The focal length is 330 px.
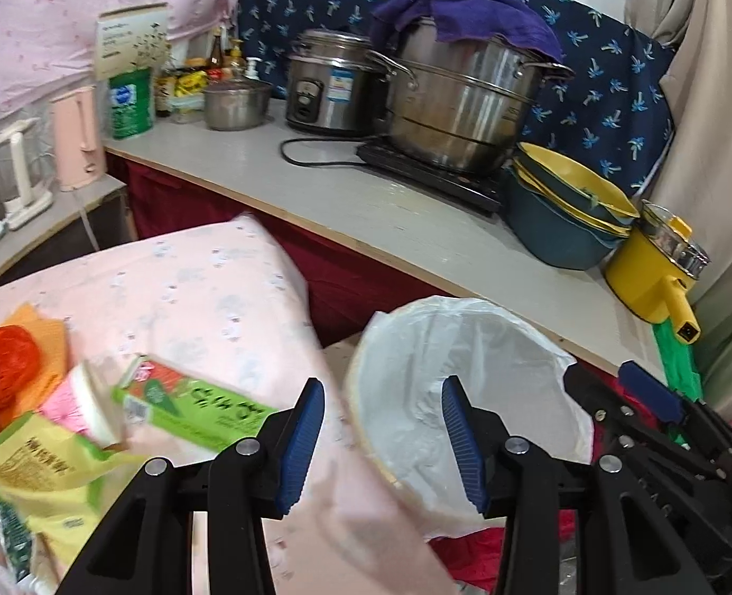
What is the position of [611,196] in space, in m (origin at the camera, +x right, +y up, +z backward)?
(0.448, 0.188, -0.453)

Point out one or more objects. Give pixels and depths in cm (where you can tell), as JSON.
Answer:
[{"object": "green carton", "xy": [191, 405], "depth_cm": 21.9}, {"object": "yellow packet", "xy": [43, 463]}, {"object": "pink-clothed tabletop", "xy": [196, 294], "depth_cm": 33.1}]

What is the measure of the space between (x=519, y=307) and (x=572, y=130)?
59.5 centimetres

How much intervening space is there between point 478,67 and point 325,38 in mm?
379

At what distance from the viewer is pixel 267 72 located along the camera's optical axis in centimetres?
95.4

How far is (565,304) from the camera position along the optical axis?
15.44 inches

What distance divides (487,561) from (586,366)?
64.6 cm

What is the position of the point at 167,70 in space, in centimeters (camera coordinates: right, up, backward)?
(-62.9, 70.4, -68.6)

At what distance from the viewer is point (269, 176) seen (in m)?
0.504

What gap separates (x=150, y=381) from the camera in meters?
0.227

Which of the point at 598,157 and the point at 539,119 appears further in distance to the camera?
the point at 539,119

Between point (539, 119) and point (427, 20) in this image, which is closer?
point (427, 20)

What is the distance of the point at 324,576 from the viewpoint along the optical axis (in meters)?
0.162

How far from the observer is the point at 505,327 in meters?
0.353

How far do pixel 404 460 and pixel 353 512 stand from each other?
0.899 feet

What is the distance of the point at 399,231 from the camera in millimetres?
438

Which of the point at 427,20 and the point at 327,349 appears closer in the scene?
the point at 427,20

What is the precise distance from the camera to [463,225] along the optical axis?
492 millimetres
